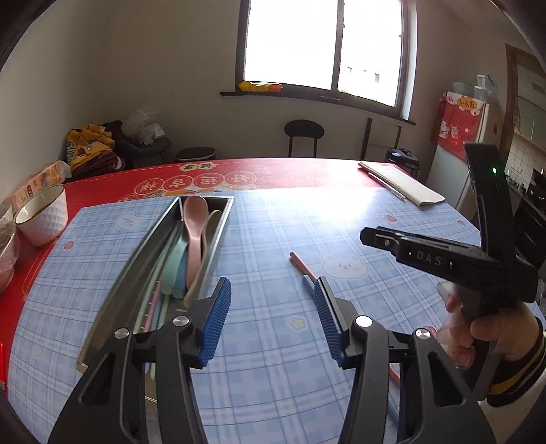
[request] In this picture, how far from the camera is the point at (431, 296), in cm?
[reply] Roughly 21.5 centimetres
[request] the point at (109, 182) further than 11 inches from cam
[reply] Yes
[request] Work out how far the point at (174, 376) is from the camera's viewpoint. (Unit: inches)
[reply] Roughly 1.8 inches
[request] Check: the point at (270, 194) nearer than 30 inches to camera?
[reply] Yes
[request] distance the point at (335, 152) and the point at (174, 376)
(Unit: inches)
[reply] Roughly 60.7 inches
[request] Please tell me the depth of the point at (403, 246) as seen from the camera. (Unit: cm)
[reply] Roughly 13.1 centimetres
